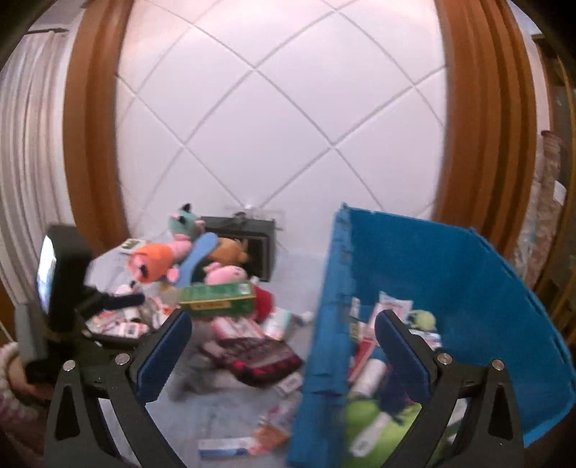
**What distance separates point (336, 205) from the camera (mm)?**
about 774 mm

